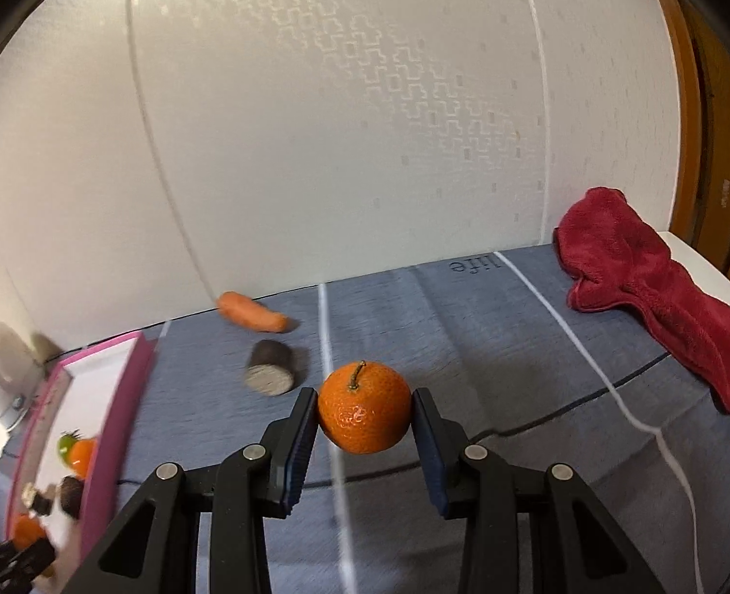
the stemmed tangerine located at (363, 405) vs pixel (116, 243) nearer: The stemmed tangerine located at (363, 405).
the stemmed tangerine located at (363, 405) → pixel (116, 243) length: 33.5 centimeters.
pixel (341, 180) z distance from camera: 26.0 centimeters.
pixel (191, 438) range from camera: 17.7 centimeters.
depth to the grey cloth located at (492, 365): 19.3 centimeters.
3D distance between the grey cloth located at (492, 365) and pixel (341, 180): 20.2 centimeters.
